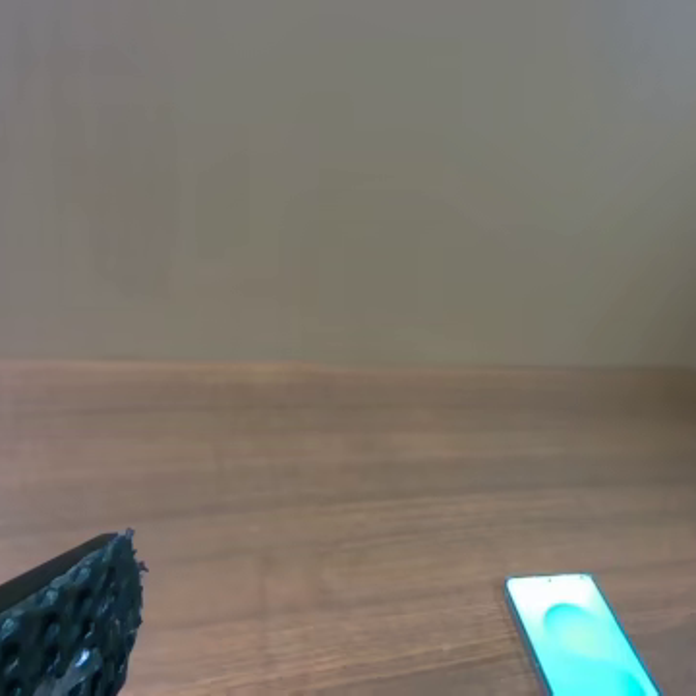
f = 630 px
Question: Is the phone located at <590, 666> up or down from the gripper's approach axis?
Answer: You'd move down.

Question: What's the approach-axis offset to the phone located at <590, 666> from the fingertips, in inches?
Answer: 7.5 inches ahead.

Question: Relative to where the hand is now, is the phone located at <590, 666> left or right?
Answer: Right, no doubt.

